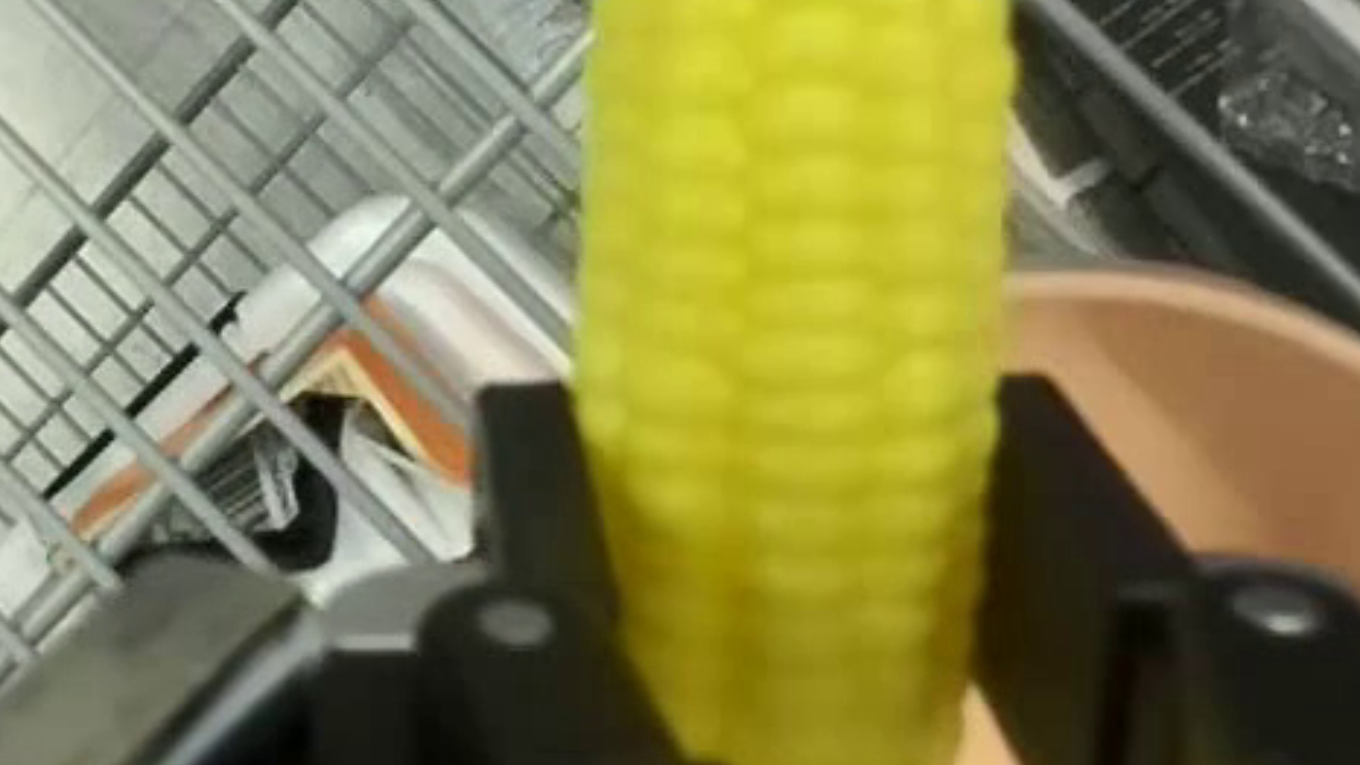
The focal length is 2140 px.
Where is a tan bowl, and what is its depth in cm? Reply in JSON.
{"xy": [1306, 456], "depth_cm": 25.3}
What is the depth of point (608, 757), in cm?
10.7
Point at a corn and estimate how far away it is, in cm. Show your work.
Position in the image: (801, 77)
Edges: (579, 311), (995, 334)
Span in pixels = sqrt((995 - 579)^2 + (334 - 311)^2) = 417 px
Actual span ≈ 3.0 cm
Depth = focal length * actual span / span in pixels = 2140 * 3.0 / 417 = 15.4 cm
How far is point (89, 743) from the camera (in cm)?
11.1
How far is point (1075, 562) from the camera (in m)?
0.142
